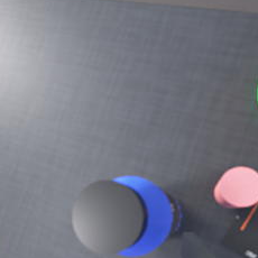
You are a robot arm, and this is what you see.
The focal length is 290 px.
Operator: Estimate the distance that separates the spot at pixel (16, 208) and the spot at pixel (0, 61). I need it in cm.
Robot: 16.7
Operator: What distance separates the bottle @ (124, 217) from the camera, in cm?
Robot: 11.1
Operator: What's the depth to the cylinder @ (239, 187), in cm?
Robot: 17.7
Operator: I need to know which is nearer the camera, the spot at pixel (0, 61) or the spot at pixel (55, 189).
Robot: spot at pixel (55, 189)
